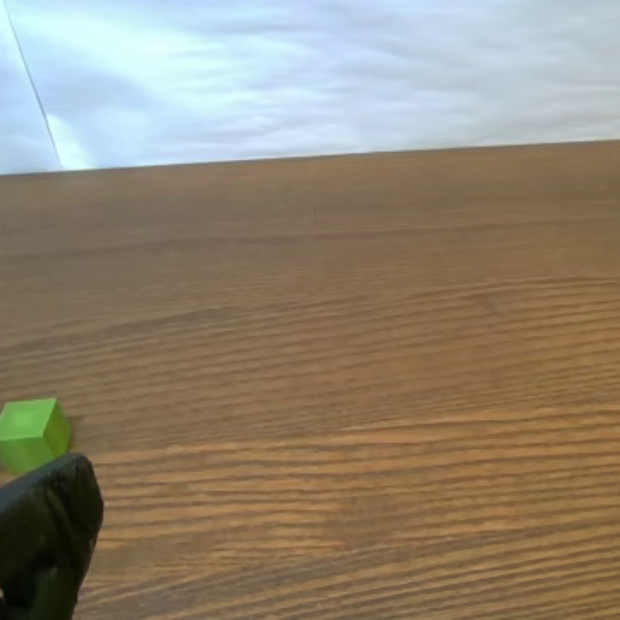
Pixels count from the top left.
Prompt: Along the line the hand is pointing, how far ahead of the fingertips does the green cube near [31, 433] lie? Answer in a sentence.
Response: The remaining forward travel before the fingers are even with the green cube near [31, 433] is 0.147 m.

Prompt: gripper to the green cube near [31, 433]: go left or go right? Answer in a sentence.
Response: Horizontally, the green cube near [31, 433] is offset from the gripper to the left.

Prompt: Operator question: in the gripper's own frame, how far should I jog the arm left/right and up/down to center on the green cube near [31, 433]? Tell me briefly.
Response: Shift 0.176 m to the left and 0.114 m down.

